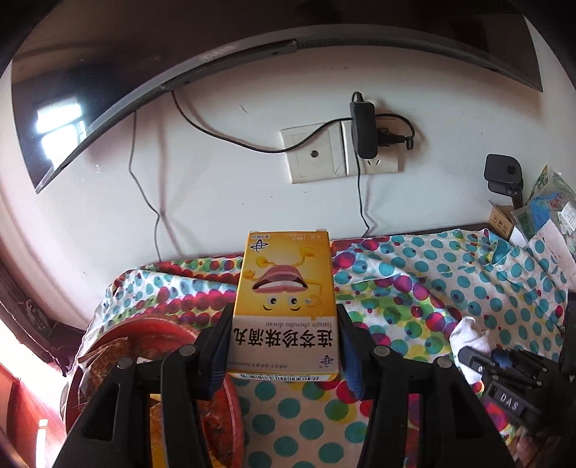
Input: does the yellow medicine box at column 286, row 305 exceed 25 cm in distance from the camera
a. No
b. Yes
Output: a
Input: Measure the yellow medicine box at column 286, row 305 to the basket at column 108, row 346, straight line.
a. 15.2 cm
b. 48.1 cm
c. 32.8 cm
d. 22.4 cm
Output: c
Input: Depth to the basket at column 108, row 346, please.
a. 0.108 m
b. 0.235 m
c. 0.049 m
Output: b
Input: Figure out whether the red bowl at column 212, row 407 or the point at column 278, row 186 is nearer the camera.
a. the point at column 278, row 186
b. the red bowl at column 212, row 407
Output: b
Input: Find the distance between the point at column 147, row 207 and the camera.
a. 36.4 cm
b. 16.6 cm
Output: a
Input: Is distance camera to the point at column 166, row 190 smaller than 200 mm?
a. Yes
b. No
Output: b
